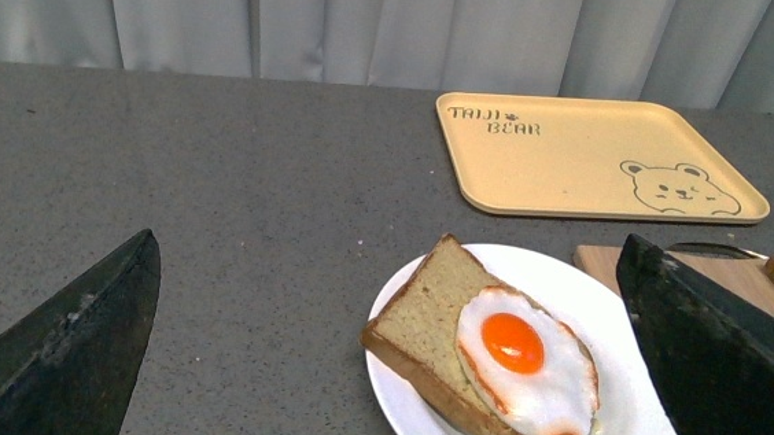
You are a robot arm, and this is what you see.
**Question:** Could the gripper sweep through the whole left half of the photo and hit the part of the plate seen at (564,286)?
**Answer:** no

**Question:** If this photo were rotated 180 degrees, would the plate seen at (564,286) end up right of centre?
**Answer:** no

